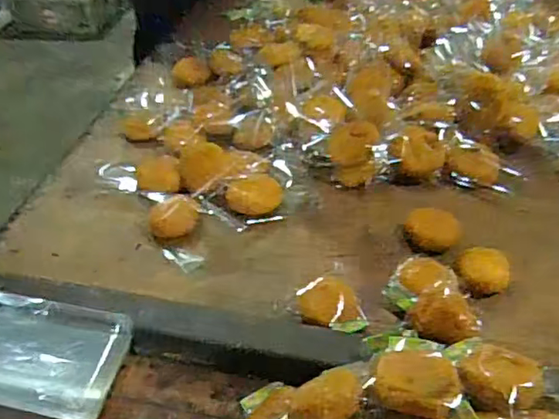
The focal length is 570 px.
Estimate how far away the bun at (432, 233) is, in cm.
85.7
